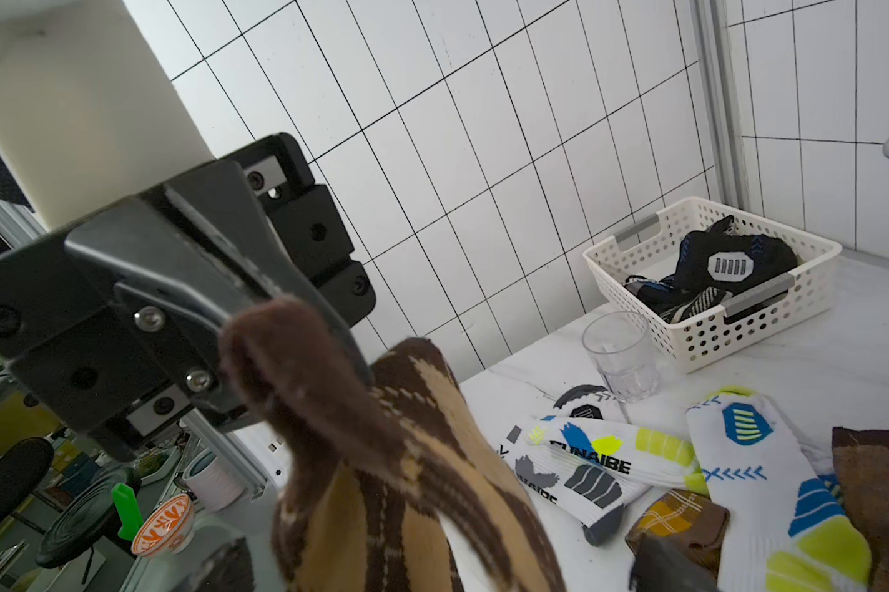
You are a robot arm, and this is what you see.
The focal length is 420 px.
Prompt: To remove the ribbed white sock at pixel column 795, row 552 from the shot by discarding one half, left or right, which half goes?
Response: Right

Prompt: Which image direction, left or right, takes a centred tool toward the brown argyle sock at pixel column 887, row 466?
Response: Right

